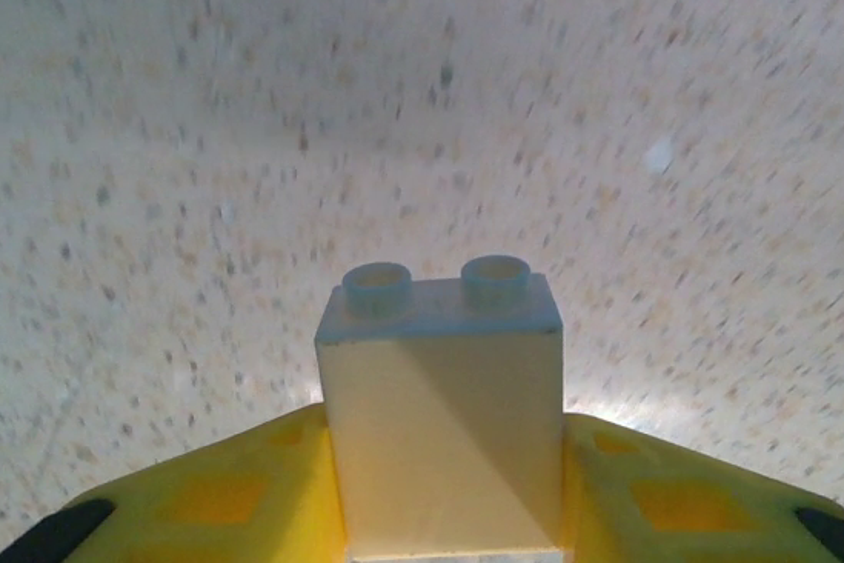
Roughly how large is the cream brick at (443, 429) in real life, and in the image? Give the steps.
Physical size ≈ 4.2 cm
Edges: (435, 280), (451, 555)
Size in pixels = √((451 − 435)² + (555 − 280)²) = 275 px
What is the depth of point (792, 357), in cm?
18.4
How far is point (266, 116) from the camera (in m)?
0.155
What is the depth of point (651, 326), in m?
0.178
